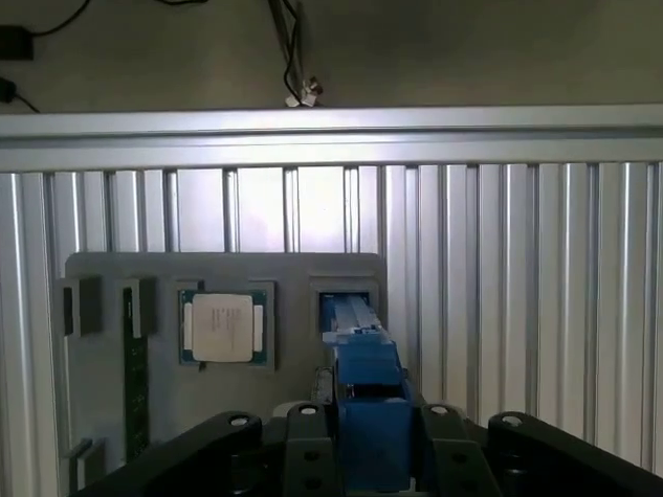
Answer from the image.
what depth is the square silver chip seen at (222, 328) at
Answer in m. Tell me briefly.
0.251m from the camera.
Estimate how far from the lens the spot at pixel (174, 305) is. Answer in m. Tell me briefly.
0.257m from the camera.
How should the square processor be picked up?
Hold it gently by its edges and avoid touching the contacts underneath.
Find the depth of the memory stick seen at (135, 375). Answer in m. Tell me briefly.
Looks like 0.258m.
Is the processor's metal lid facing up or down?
The metal lid is facing up.
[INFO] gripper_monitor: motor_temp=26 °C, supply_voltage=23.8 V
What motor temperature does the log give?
The log gives a motor temperature of 26 °C.
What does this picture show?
A black and blue gripper reaches over a grey holder with computer parts in it, set on a ridged metal surface.
